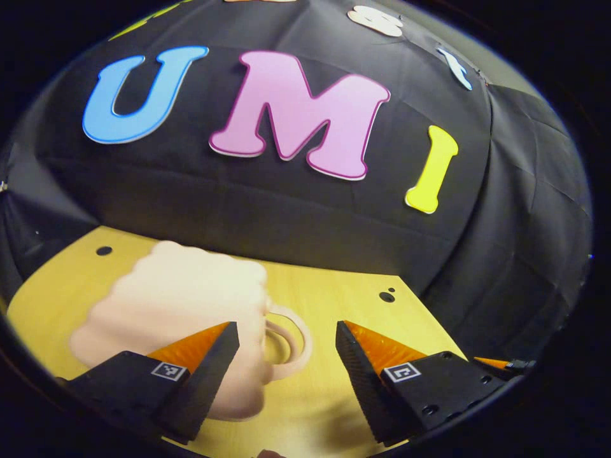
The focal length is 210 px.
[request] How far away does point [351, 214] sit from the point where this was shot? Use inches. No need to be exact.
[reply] 21in.
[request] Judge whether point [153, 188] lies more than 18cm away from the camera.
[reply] Yes.
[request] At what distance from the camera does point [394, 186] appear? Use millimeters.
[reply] 500mm.
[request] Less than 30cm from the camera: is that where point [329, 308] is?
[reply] No.
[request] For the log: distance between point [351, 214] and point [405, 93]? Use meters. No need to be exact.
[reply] 0.43m.
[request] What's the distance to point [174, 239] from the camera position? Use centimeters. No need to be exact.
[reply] 50cm.
